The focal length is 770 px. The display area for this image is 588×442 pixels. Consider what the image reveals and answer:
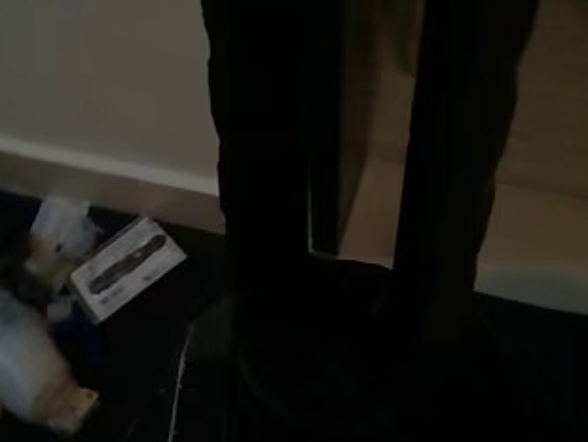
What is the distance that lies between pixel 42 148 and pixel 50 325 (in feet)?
0.639

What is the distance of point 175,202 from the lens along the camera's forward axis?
0.839 meters

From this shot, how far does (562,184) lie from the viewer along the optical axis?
89.8cm

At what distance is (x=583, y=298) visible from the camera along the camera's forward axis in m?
0.833

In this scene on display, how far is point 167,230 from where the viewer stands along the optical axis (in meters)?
0.868

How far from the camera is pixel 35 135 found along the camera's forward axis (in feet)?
2.689

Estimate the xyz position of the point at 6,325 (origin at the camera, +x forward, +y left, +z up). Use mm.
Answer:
(758, 289, -104)

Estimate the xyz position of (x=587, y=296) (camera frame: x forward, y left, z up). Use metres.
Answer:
(0.834, -0.309, -0.080)

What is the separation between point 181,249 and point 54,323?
157 millimetres

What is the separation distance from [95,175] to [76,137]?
0.170ft

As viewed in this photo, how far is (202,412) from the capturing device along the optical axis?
2.74 inches

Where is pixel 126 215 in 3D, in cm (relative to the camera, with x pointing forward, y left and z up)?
(88.1, 19.6, 0.7)

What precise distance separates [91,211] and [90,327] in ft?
0.498

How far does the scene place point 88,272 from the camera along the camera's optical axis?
2.731 feet

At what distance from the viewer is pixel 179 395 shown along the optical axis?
71 mm

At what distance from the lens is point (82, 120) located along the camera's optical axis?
0.770 meters
